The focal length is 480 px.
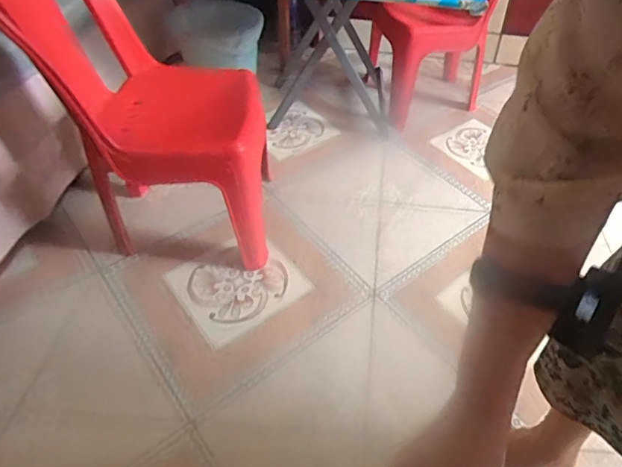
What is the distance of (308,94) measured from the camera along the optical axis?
1.542 metres

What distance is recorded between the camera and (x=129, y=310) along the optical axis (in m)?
1.103

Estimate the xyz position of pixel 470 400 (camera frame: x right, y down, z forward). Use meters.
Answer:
(0.116, 0.118, 0.343)

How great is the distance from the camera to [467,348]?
34.4cm

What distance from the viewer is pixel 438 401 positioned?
887 millimetres

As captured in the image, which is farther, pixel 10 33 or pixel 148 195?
pixel 148 195

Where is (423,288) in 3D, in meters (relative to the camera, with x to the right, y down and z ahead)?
(0.259, 0.123, 1.082)

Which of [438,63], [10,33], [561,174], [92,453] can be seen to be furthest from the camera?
[438,63]

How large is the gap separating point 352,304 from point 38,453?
587mm

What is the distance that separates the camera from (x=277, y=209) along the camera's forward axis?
129.7 centimetres

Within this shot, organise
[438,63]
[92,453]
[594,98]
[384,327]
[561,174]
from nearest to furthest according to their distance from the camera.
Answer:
[594,98], [561,174], [92,453], [384,327], [438,63]

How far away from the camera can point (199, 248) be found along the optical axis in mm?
1190

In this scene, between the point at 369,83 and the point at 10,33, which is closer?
the point at 10,33

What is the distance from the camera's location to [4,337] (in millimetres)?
1066

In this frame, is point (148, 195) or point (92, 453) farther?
point (148, 195)

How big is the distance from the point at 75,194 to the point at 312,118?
26.85 inches

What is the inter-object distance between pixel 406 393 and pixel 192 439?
0.376 m

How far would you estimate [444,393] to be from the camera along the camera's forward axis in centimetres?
90.0

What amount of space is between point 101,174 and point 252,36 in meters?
0.765

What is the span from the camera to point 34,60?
0.779 metres

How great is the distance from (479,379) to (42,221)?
109.9 cm

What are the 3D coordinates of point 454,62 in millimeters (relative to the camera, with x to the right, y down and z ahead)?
(552, -658, 1733)

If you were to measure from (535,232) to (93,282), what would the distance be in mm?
1077
